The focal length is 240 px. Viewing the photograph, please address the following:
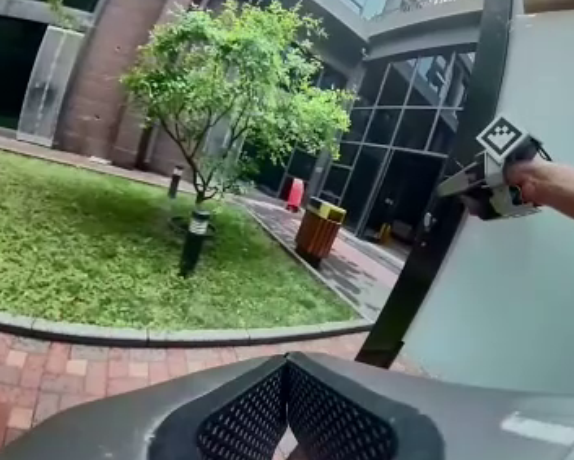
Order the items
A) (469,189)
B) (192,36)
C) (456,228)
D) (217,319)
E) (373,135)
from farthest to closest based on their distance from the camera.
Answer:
1. (373,135)
2. (192,36)
3. (217,319)
4. (456,228)
5. (469,189)

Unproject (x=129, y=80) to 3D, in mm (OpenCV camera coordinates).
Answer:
(-1650, -1566, 2033)

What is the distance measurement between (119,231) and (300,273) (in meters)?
1.907

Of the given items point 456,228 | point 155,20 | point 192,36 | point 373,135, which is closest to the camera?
point 456,228

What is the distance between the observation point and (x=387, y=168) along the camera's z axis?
5.459 meters

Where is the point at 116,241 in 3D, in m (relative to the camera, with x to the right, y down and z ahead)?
(-1.486, 0.110, 1.870)

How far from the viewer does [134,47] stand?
12.873 feet

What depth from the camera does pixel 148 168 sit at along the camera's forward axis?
502.1cm

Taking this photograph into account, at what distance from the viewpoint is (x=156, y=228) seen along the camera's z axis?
8.000 ft

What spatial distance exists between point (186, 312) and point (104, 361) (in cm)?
58.6

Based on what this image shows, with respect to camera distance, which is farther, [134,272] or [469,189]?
[134,272]

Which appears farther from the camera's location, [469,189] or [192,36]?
[192,36]

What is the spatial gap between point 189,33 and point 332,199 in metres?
5.218

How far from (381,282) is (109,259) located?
317.3 cm

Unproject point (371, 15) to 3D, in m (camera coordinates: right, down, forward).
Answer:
(2.466, -6.096, 5.391)

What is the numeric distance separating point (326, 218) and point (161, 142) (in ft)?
13.907

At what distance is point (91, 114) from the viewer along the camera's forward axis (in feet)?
13.458

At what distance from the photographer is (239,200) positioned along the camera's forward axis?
18.219 feet

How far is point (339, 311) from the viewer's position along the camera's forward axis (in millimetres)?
2139

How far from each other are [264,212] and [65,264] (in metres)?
4.032

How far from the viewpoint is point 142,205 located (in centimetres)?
292.2

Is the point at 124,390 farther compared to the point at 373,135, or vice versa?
the point at 373,135

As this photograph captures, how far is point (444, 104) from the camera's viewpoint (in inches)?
171.36
